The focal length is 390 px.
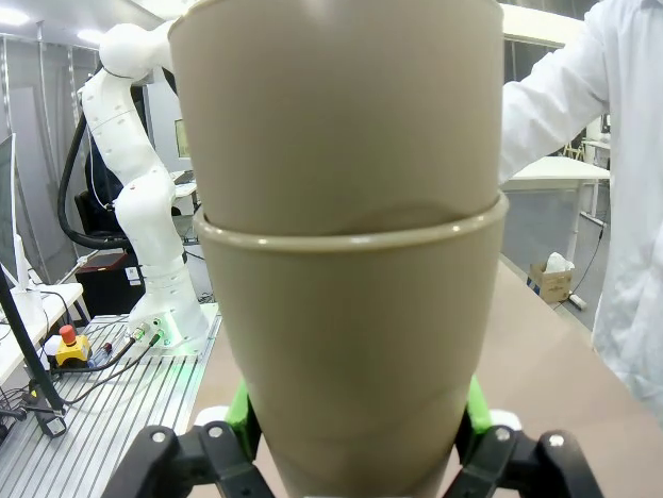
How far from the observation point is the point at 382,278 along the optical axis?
0.06 metres

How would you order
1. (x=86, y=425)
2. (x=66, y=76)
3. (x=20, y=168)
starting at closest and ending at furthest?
(x=86, y=425) < (x=20, y=168) < (x=66, y=76)

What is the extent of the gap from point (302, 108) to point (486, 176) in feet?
0.12

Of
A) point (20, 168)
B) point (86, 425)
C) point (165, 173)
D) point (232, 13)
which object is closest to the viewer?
point (232, 13)

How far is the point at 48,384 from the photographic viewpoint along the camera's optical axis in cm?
48.5

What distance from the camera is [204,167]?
6.9 centimetres

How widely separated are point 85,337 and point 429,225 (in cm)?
101.7

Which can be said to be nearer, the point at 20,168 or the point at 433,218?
the point at 433,218

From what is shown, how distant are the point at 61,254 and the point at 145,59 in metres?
4.14

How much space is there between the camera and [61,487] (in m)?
0.44

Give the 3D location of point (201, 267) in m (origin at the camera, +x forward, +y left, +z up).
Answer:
(2.613, 0.929, -0.129)

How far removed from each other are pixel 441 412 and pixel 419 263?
4.5 centimetres

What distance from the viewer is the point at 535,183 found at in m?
1.71

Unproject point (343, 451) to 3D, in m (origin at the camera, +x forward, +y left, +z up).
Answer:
(0.085, -0.003, -0.050)

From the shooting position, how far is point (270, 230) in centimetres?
6.6

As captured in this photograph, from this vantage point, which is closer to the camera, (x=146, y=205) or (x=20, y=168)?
(x=146, y=205)

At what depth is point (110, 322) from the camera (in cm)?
95.4

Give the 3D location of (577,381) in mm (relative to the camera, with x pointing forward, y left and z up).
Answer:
(434, -346, -183)

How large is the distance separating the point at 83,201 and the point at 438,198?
10.909 ft

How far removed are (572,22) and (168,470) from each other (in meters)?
7.42

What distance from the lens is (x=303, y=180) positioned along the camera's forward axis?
0.199 feet

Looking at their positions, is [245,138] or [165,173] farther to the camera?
[165,173]

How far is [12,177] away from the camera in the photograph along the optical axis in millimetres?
647
